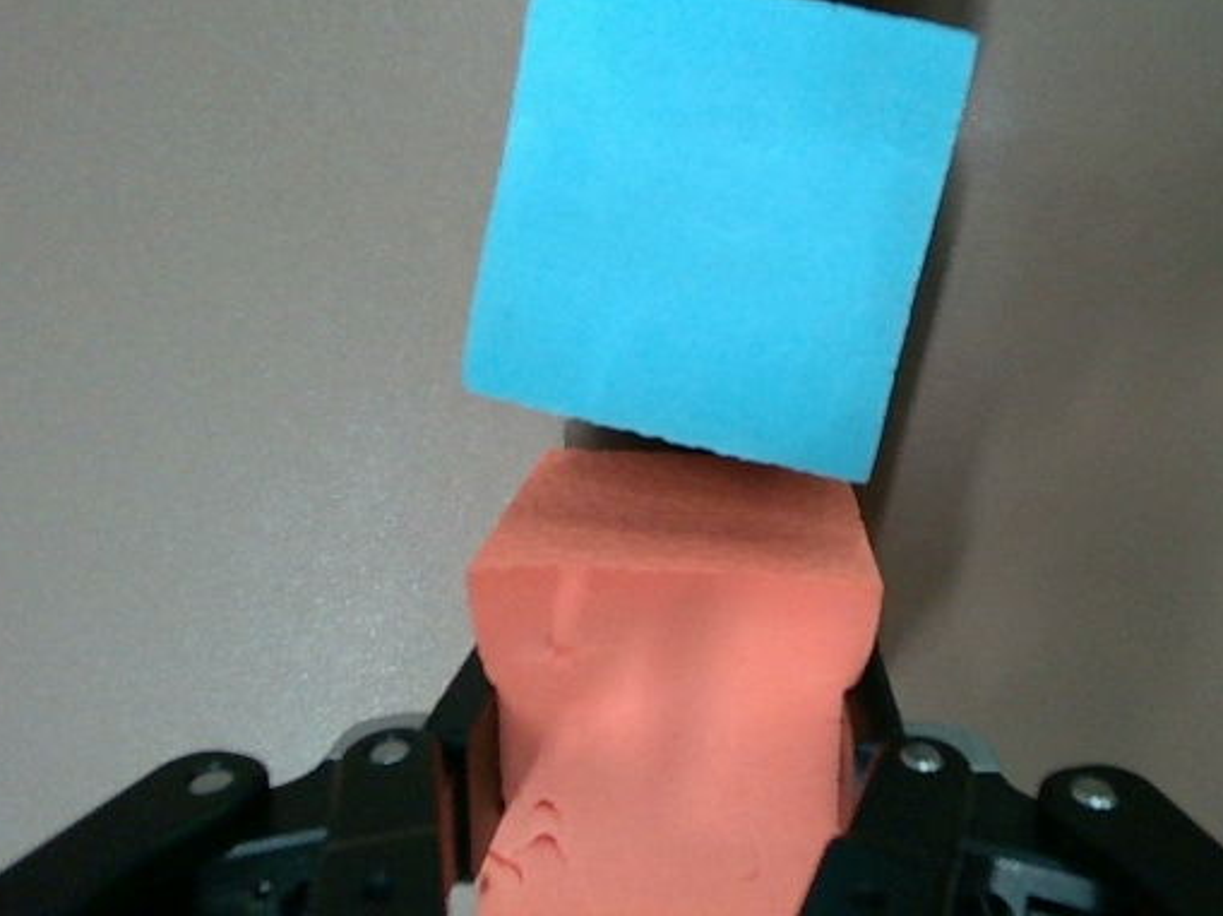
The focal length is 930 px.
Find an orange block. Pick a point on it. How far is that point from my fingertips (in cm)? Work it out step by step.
Where the fingertips would meet: at (679, 701), depth ≈ 16.4 cm
Orange block: at (673, 686), depth ≈ 13.0 cm
Ahead = object depth - fingertip depth = 13.0 - 16.4 = -3.4 cm
Right of the fingertips ≈ 0.1 cm
Down from the fingertips ≈ -1.5 cm
Distance = sqrt(ahead^2 + right^2 + down^2) = sqrt((-3.4)^2 + 0.1^2 + (-1.5)^2) = 3.7 cm
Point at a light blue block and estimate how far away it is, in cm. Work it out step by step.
Location: (719, 248)
Edge pixels: (500, 170), (923, 259)
Size in pixels = sqrt((923 - 500)^2 + (259 - 170)^2) = 432 px
Physical size ≈ 5.8 cm
Depth = focal length * physical size / size in pixels = 930 * 5.8 / 432 = 12.5 cm
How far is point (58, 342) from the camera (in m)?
0.18
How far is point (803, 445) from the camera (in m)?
0.13
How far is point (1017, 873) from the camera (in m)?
0.10
